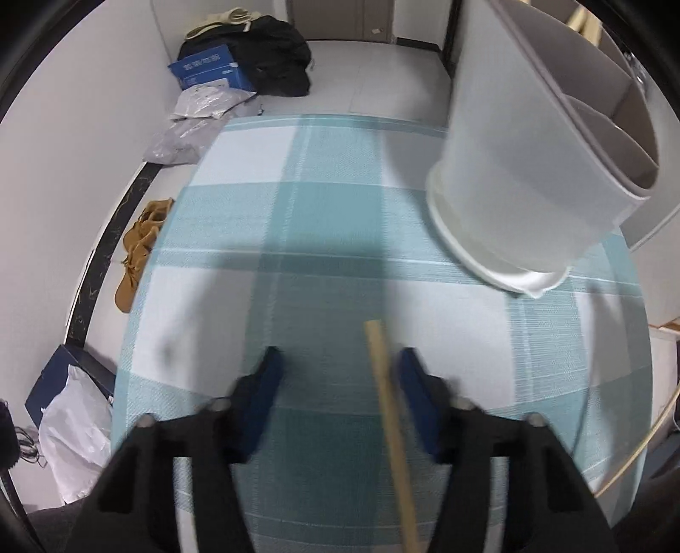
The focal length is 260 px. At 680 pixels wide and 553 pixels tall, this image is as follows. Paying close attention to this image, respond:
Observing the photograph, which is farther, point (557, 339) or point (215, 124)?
point (215, 124)

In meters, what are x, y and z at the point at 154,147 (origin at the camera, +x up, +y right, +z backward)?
(0.536, -0.693, -0.690)

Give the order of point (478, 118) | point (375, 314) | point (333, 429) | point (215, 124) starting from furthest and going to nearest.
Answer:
1. point (215, 124)
2. point (375, 314)
3. point (333, 429)
4. point (478, 118)

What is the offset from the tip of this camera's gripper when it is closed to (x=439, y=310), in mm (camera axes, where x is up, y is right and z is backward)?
(24, 54, -3)

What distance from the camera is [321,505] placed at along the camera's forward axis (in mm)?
94

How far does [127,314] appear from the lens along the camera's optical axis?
1.857 feet

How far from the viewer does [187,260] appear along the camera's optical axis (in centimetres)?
14.4

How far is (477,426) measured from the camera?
65mm

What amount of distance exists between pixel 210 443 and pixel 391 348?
0.305ft

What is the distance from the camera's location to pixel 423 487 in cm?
9.7

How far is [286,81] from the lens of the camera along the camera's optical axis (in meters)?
0.84

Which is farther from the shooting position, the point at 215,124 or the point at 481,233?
the point at 215,124

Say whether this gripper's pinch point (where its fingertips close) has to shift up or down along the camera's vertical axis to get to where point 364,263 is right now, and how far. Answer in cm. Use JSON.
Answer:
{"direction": "up", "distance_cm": 5.0}

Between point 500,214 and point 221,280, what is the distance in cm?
14.8

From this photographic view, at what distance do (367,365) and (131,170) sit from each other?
3.446 feet

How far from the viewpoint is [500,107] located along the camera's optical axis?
0.210 feet

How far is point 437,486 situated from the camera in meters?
0.10

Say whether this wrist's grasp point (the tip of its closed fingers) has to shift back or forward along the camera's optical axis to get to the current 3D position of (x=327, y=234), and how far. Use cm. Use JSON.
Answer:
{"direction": "forward", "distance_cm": 2.1}

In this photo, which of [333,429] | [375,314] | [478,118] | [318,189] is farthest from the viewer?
[318,189]

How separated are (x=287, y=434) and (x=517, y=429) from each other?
9.8 cm

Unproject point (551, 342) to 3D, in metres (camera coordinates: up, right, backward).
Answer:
(-0.033, 0.134, -0.123)

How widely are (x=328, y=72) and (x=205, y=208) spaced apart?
57.99 inches

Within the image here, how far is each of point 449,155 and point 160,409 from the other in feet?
0.69

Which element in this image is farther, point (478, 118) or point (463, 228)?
point (463, 228)

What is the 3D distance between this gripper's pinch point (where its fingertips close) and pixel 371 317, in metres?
0.03

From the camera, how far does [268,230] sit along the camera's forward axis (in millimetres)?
152

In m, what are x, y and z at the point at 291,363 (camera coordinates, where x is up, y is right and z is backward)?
(-0.035, -0.023, -0.123)
